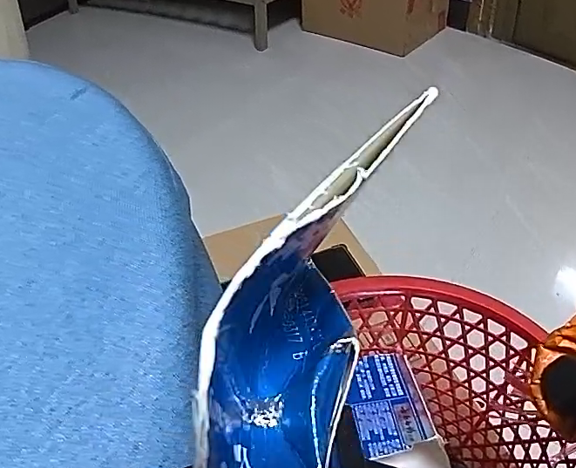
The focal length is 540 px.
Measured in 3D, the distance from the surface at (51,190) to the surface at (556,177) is 137.8 cm.
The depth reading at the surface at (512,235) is 119.0 cm.
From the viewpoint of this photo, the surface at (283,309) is 11.2 cm away.
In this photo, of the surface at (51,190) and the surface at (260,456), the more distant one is the surface at (51,190).
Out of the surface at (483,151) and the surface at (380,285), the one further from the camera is the surface at (483,151).
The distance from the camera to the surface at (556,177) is 135.8 cm.
